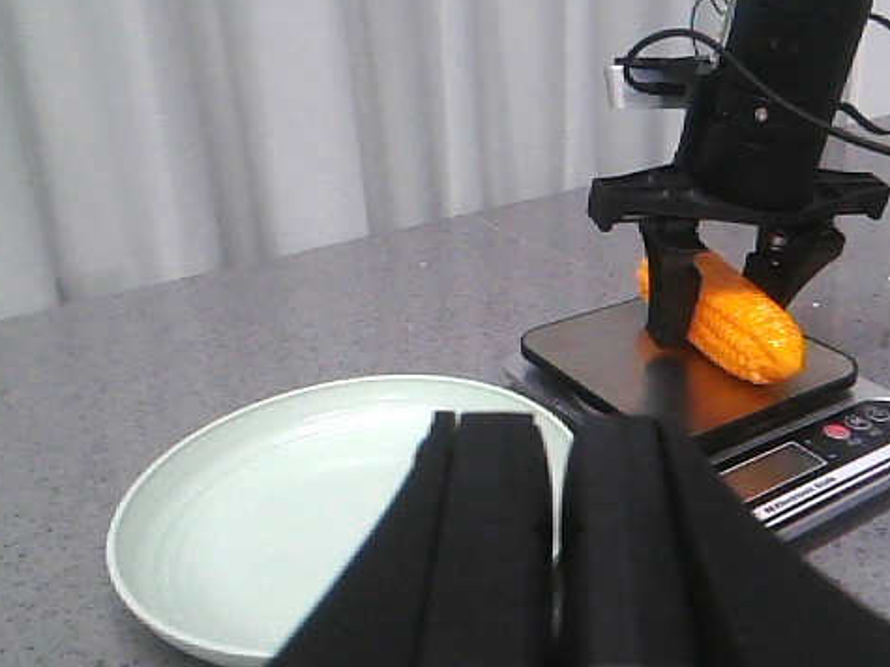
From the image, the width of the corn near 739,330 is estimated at 4.3 cm.
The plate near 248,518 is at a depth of 42.0 cm.
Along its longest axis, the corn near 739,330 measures 6.4 cm.
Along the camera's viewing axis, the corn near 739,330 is 45.8 cm out.
